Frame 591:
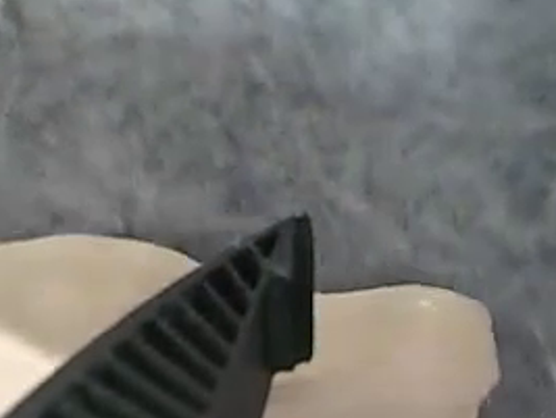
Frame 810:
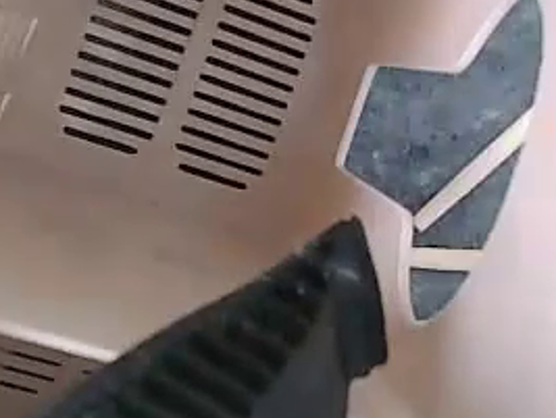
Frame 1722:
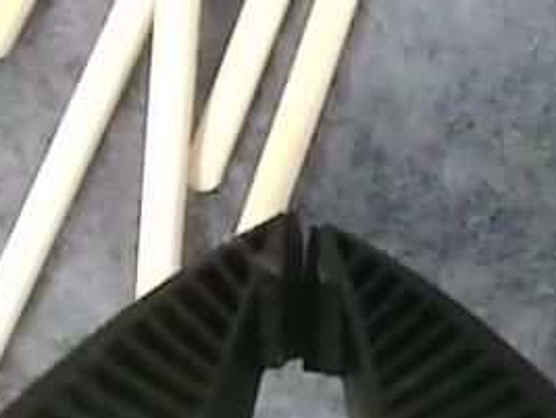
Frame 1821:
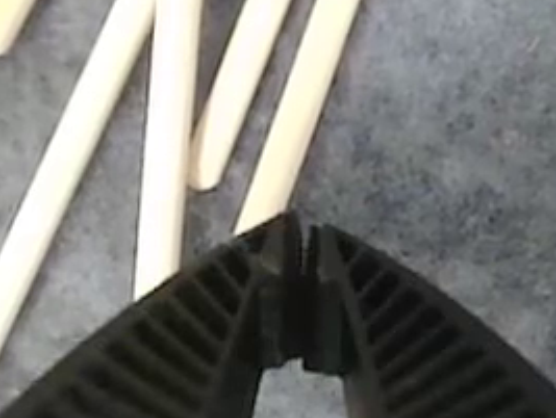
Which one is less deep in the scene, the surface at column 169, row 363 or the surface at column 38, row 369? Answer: The surface at column 169, row 363
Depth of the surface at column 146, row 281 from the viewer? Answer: ~135 millimetres
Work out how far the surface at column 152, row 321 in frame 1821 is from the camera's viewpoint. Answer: ~108 millimetres
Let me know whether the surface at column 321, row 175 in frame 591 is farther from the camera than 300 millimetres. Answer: No
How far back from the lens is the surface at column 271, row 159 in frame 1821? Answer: ~133 millimetres
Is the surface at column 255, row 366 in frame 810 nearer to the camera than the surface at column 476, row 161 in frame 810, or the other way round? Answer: The surface at column 255, row 366 in frame 810
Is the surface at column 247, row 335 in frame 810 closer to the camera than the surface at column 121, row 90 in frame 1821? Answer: Yes
